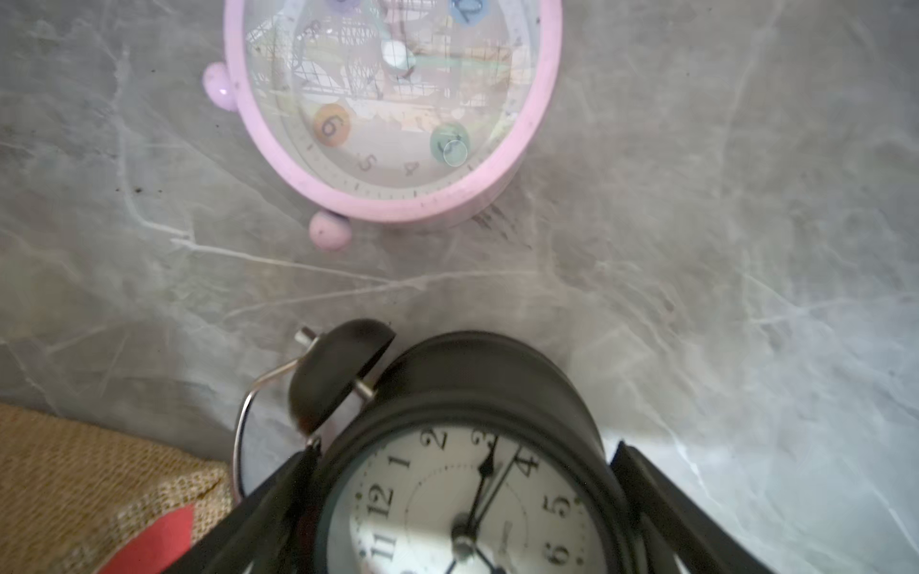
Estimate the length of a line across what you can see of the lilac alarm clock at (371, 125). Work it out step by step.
Real size ≈ 7.4 cm
Opposite edges: (245, 125), (537, 125)
Size in pixels = 537 − 245 = 292 px
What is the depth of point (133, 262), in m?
0.124
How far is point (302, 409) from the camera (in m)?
0.085
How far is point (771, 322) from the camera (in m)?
0.110
